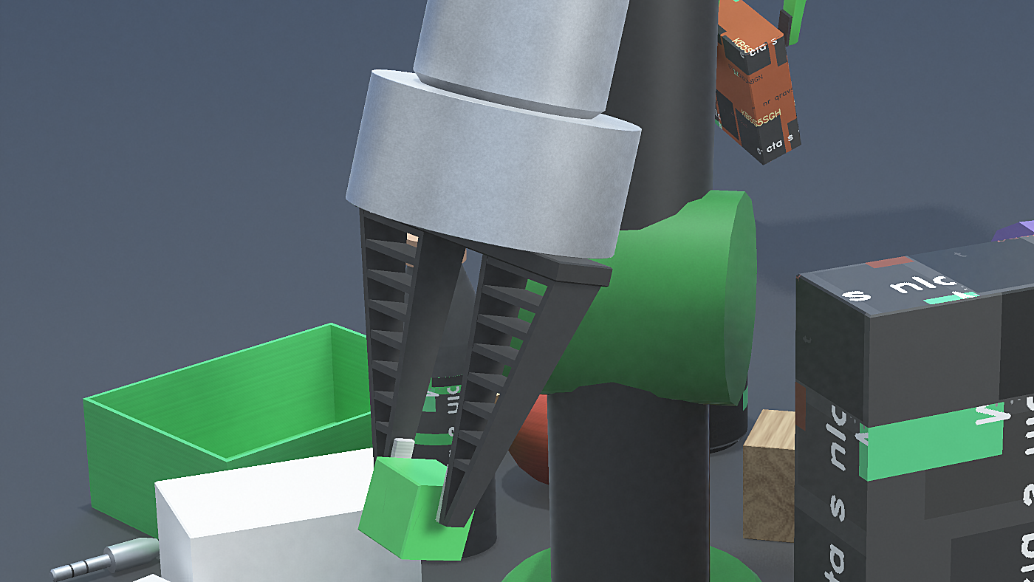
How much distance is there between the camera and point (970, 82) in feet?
7.051

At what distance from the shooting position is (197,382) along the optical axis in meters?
1.420

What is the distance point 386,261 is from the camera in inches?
34.35

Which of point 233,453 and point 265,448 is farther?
point 233,453

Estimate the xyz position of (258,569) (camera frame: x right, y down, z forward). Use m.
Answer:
(-0.112, 0.121, 1.213)

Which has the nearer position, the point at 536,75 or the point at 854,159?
the point at 536,75

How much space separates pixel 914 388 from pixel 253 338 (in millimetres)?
666

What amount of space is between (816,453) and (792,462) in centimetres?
24.6

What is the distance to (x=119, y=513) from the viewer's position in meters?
1.376

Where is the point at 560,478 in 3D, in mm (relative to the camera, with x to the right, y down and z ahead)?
(18, 79, 1173)

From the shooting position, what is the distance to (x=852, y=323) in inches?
40.57

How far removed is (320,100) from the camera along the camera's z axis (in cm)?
214.6

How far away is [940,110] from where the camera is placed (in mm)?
2073

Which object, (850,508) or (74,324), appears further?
(74,324)

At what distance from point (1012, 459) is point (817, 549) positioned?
83 mm

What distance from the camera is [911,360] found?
1.031 meters

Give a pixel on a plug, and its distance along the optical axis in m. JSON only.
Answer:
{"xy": [112, 559], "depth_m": 1.313}

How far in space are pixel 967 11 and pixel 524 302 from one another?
1633 mm
